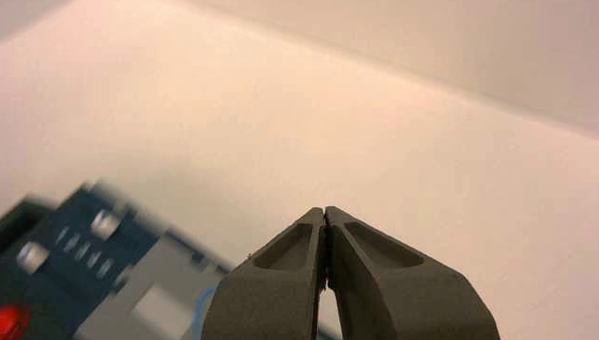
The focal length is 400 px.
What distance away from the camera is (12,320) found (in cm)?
32.0

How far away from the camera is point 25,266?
353 millimetres

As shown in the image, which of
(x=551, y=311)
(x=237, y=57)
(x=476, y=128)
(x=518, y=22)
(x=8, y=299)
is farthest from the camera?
(x=237, y=57)

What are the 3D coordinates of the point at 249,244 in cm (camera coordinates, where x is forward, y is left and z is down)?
(45.6, 5.6, 8.3)

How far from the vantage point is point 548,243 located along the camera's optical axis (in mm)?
446

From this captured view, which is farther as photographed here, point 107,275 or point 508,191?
point 508,191

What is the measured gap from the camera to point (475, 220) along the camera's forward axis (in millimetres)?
465

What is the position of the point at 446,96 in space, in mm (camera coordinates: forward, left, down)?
(587, -218, -109)

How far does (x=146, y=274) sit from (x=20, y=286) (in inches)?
4.16

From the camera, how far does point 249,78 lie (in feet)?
2.034

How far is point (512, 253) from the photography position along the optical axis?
44.1 cm

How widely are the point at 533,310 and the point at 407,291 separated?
1.341 ft

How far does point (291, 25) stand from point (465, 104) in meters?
0.306

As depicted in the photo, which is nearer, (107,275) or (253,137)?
(107,275)

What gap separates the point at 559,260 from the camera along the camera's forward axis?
17.10 inches

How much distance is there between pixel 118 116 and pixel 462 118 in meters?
0.495

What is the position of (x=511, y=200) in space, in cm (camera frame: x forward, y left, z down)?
(48.1, -25.6, 3.6)

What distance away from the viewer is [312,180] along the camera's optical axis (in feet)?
1.659

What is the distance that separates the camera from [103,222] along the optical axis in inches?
14.41

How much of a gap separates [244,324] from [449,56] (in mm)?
567

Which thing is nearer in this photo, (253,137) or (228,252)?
(228,252)

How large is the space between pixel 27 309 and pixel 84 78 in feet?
1.351

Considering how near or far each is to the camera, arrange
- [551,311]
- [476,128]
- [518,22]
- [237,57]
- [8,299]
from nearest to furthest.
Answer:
1. [8,299]
2. [551,311]
3. [518,22]
4. [476,128]
5. [237,57]
